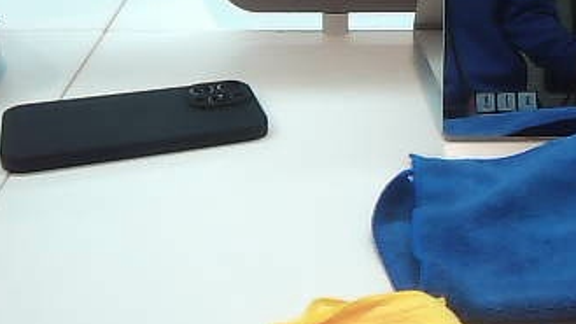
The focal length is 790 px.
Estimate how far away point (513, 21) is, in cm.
52.3
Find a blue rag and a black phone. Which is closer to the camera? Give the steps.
Blue rag: pixel (524, 239), depth ≈ 40.6 cm
Black phone: pixel (84, 130), depth ≈ 50.7 cm
Depths: 40.6 < 50.7
Closer to the camera: blue rag
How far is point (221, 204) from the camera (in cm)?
45.1
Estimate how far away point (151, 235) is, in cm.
42.2
